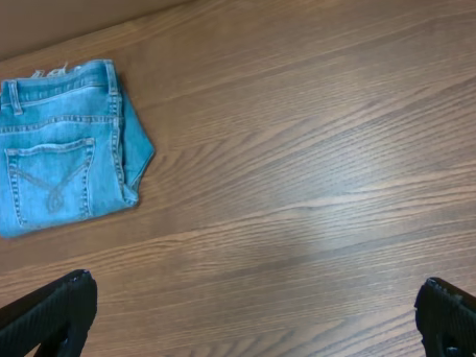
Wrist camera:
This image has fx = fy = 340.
Q: Would turning the camera left swing it toward or away from the stitched back pocket? Format: JSON
A: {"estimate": "toward"}
Q: Which one would leave more free room on a small plate if set down on it, the stitched back pocket or the light-blue denim jeans @ 73,144? Format: JSON
A: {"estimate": "the stitched back pocket"}
